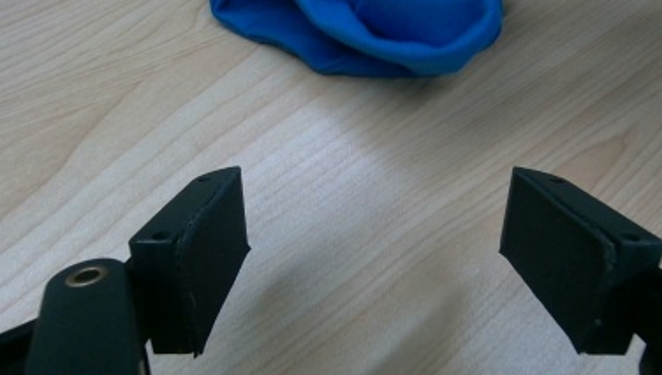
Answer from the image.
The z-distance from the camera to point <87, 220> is 127 mm.
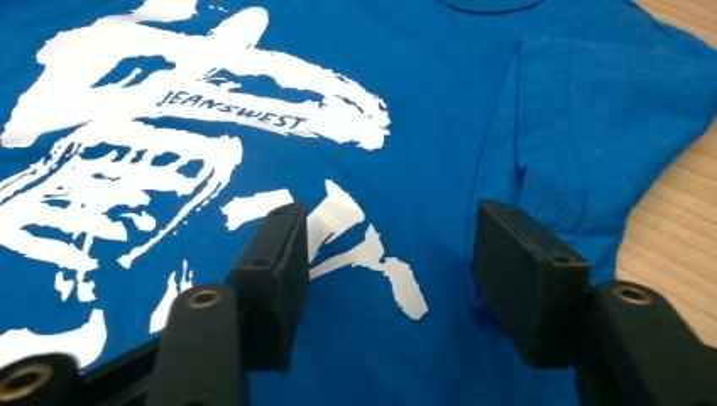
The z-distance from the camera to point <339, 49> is 161 mm.
